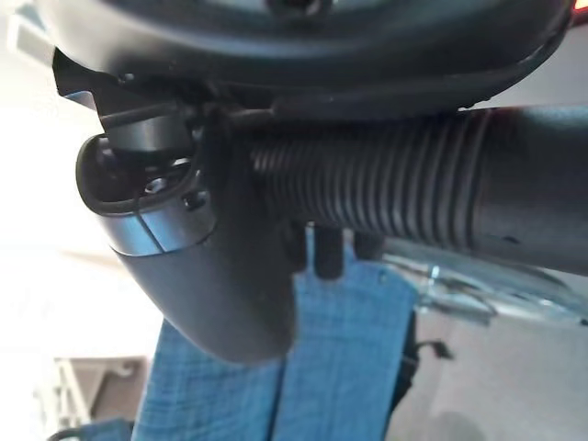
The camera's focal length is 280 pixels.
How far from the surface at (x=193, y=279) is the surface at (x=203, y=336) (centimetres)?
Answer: 2.3cm
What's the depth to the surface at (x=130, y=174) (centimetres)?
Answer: 6.0cm
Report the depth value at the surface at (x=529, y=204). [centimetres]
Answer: 5.1cm
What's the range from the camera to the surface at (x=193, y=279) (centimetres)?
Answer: 6.7cm
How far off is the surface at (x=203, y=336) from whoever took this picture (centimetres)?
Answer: 7.9cm
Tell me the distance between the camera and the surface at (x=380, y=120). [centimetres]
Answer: 6.3cm
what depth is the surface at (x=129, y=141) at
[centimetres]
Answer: 5.9cm
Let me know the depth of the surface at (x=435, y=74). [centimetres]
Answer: 5.3cm
